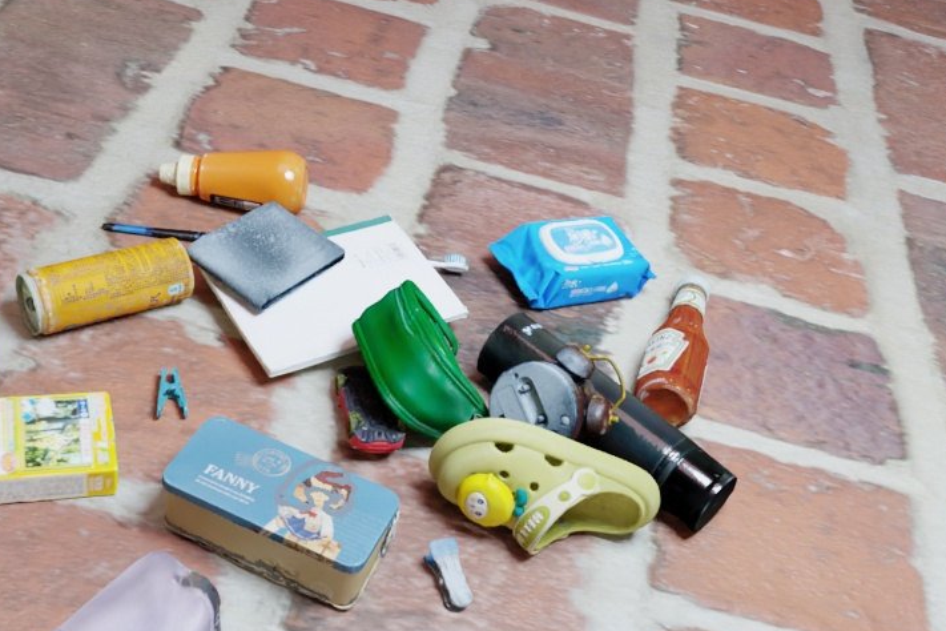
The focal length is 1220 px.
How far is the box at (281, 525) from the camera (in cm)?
93.0
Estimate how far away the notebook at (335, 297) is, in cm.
113.4
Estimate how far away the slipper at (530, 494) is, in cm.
97.1
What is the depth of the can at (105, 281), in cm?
107.9
